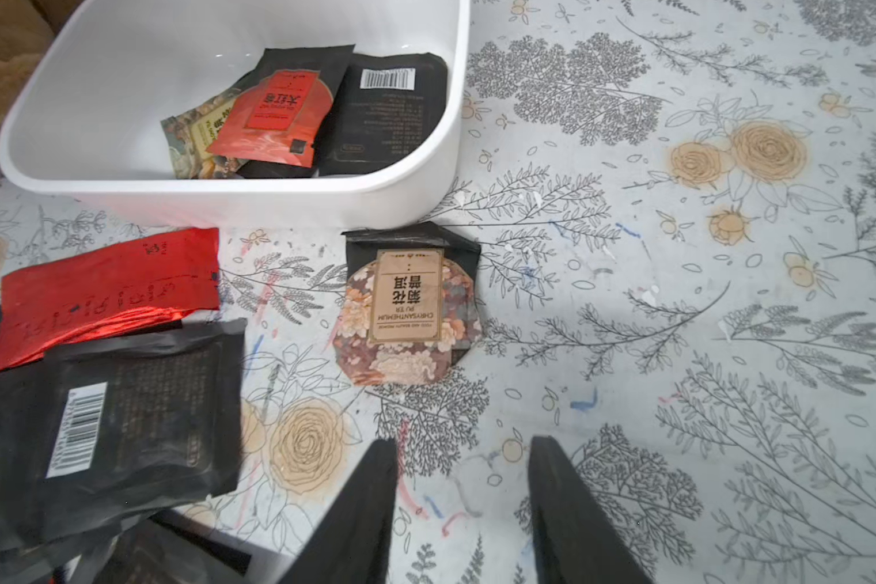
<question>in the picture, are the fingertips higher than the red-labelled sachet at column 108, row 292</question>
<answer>No.</answer>
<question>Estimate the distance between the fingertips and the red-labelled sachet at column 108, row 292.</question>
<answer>8.4 in.</answer>
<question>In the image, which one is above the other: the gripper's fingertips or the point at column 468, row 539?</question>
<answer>The gripper's fingertips.</answer>
